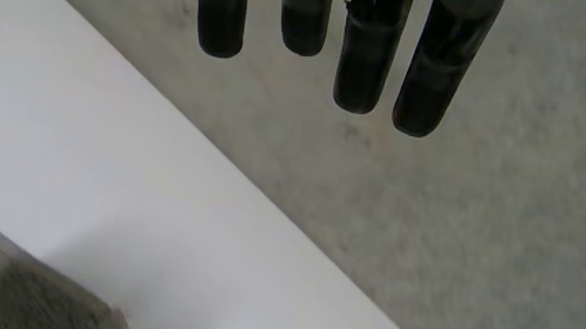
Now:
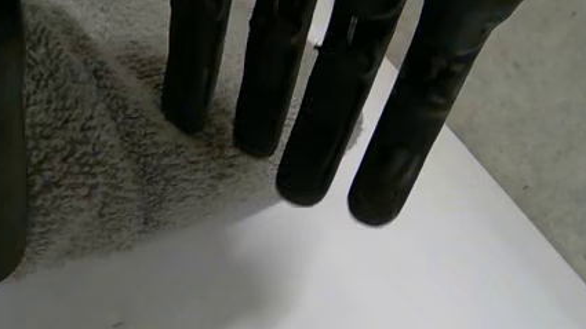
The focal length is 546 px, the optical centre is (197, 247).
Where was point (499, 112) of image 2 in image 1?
[242, 111]
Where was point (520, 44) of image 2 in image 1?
[248, 42]
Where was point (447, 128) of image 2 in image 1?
[195, 132]
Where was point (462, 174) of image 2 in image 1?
[200, 182]
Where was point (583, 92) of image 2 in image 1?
[311, 87]
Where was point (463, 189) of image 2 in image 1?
[196, 199]
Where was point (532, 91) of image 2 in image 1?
[267, 88]
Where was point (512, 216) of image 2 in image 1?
[260, 218]
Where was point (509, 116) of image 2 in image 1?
[251, 114]
